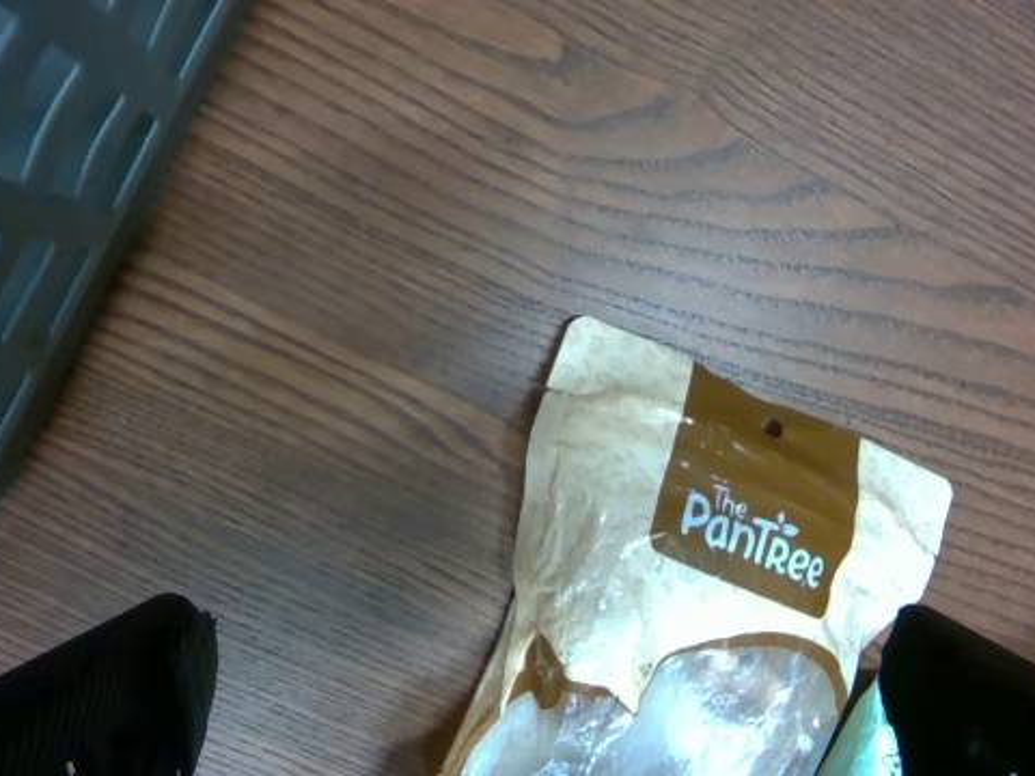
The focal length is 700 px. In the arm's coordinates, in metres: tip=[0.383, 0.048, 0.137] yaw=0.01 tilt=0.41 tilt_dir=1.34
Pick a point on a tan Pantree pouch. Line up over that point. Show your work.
Tan Pantree pouch: at (732, 529)
Spot straight below the gripper: (490, 464)
Offset right in the picture ~ 0.073 m
Offset up in the picture ~ -0.015 m
Picture right, in the arm's axes = (cos(yaw), sin(yaw)) = (cos(0.01), sin(0.01)) = (1.000, 0.010)
Picture up, in the arm's axes = (-sin(yaw), cos(yaw)) = (-0.010, 1.000)
Move = offset right * picture right + offset up * picture up = 0.073 * (1.000, 0.010) + (-0.015) * (-0.010, 1.000) = (0.073, -0.014) m
Target = tip + move = (0.383, 0.048) + (0.073, -0.014) = (0.456, 0.034) m
Length of the move = sqrt(0.073**2 + (-0.014)**2) = 0.074 m
Lined up before the move (within 0.02 m)? 0.074 >= 0.02, so no
